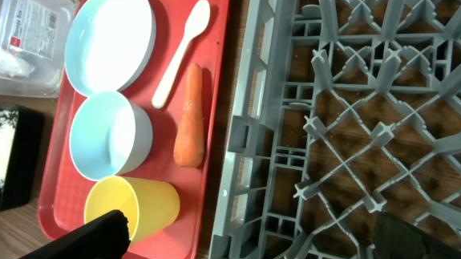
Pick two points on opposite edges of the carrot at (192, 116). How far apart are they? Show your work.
True span ≈ 12.7 cm
Opposite edges: (187, 166), (198, 66)
Span in the image = √((198 − 187)² + (166 − 66)²) = 101 px
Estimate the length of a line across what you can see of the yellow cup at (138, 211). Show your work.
True span ≈ 9.8 cm
Opposite edges: (86, 204), (176, 217)
Span in the image = √((176 − 86)² + (217 − 204)²) = 91 px
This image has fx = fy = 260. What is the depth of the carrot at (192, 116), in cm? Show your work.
Depth = focal length × true span ÷ span in the image = 260 × 12.7 ÷ 101 = 32.7 cm
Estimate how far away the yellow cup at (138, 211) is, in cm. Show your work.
Depth = focal length × true span ÷ span in the image = 260 × 9.8 ÷ 91 = 28.0 cm
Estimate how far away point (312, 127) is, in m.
0.200
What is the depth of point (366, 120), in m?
0.264
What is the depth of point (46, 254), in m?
0.061
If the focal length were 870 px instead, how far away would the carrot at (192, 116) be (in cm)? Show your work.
Depth = focal length × true span ÷ span in the image = 870 × 12.7 ÷ 101 = 109.4 cm
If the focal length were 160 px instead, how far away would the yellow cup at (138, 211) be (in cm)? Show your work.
Depth = focal length × true span ÷ span in the image = 160 × 9.8 ÷ 91 = 17.2 cm
